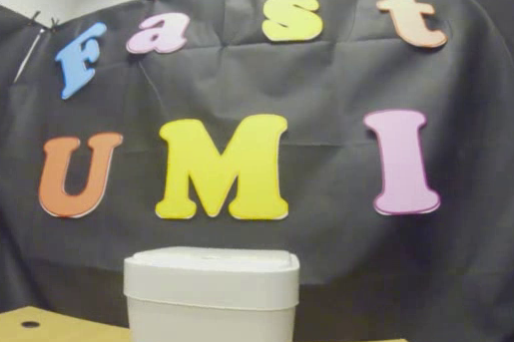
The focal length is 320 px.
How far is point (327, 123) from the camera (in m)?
0.768
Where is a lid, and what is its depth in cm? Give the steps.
Location: (211, 273)
Edges: (123, 275), (299, 281)
Size in pixels = √((299 - 123)² + (281 - 275)²) = 176 px
Physical size ≈ 19.2 cm
Depth = focal length · physical size / size in pixels = 320 · 19.2 / 176 = 34.9 cm
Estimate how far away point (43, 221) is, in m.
0.881
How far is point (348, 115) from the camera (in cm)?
75.6
